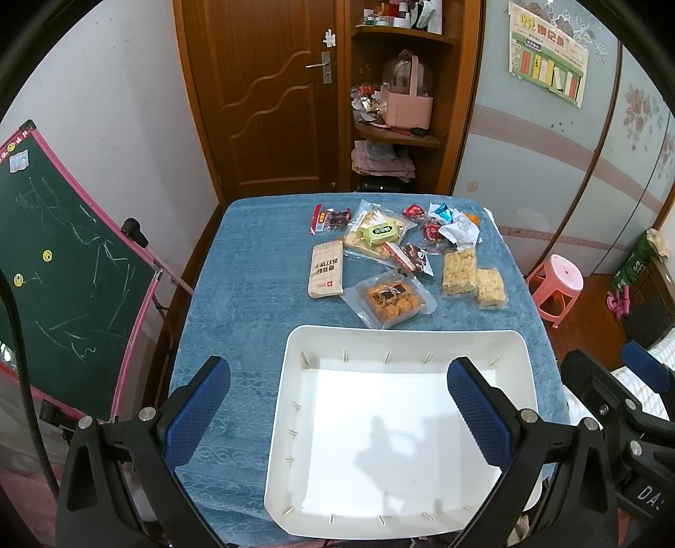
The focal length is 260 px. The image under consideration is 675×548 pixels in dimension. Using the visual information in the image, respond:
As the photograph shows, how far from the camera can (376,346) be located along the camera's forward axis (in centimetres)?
33.3

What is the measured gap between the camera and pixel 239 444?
11.40 inches

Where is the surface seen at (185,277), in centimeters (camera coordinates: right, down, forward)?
(-84.0, -4.8, 128.7)

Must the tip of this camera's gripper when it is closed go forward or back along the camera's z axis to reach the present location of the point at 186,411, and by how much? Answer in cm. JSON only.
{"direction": "back", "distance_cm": 6.2}

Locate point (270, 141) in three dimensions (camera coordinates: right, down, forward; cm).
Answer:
(-38.4, -85.7, 133.3)

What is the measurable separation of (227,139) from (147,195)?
645mm

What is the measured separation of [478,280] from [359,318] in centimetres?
22.6

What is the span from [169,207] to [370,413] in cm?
132.8

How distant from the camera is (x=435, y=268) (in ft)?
1.54

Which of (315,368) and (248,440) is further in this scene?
(315,368)

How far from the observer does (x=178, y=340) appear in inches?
45.05

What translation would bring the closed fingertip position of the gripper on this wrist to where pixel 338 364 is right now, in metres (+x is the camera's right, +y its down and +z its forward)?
(0.004, 0.079, 0.233)

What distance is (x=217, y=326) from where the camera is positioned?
404 mm

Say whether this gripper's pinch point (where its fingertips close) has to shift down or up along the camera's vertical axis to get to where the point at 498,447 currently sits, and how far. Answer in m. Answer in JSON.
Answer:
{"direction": "down", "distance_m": 0.017}

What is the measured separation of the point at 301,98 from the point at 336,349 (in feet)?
4.46

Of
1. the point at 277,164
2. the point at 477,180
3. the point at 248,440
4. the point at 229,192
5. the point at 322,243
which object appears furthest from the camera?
the point at 229,192

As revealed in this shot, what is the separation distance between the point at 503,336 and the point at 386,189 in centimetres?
99.3

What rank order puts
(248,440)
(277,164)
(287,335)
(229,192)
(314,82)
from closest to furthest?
(248,440) → (287,335) → (314,82) → (277,164) → (229,192)

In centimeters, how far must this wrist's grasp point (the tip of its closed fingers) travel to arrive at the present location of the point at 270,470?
18.0

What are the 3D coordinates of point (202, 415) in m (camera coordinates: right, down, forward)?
(-0.049, 0.048, 0.078)

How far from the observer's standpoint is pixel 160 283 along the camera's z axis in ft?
3.50

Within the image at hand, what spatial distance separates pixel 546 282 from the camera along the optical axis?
984mm

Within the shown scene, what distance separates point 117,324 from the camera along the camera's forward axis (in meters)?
0.50

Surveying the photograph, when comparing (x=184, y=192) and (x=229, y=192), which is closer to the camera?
(x=184, y=192)

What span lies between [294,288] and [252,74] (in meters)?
1.30

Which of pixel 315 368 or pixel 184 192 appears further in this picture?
pixel 184 192

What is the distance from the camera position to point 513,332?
29.1cm
